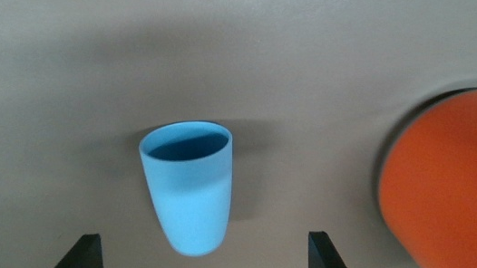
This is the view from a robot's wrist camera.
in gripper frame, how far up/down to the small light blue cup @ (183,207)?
down by 0.030 meters
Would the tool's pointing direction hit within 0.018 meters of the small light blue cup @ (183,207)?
no
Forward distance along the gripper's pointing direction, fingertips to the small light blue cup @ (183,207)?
0.113 meters
